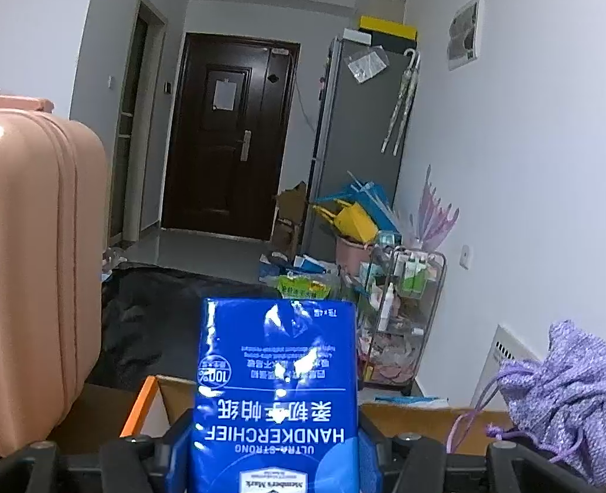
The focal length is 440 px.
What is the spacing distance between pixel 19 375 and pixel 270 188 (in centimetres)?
441.1

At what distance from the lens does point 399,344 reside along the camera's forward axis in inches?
75.99

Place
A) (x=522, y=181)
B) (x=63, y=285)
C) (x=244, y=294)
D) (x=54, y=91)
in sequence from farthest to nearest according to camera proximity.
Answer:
(x=54, y=91) → (x=522, y=181) → (x=244, y=294) → (x=63, y=285)

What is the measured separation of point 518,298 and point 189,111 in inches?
154.01

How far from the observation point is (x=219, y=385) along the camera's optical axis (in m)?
0.126

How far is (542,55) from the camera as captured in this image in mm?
1218

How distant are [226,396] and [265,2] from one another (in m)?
4.715

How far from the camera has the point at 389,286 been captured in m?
1.881

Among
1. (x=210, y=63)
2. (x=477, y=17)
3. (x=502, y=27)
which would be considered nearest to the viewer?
(x=502, y=27)

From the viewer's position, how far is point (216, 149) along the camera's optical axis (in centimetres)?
444.4

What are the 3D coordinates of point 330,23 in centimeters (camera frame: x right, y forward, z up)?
(31.1, 417.6, 235.0)

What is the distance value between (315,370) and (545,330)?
46.05 inches

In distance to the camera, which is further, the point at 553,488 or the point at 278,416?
the point at 278,416

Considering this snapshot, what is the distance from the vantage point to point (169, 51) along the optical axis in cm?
385.6

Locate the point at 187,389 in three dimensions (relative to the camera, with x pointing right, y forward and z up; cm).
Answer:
(-7.9, 28.0, -9.6)

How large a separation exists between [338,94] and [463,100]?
0.995 m

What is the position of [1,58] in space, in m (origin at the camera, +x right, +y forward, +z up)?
(-1.769, 2.021, 1.226)

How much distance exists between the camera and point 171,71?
4.026 meters

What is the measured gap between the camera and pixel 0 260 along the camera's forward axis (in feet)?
0.643

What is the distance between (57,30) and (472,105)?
7.361ft

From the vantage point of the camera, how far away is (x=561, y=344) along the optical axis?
6.26 inches

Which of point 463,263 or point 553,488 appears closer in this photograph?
point 553,488

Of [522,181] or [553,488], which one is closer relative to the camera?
[553,488]
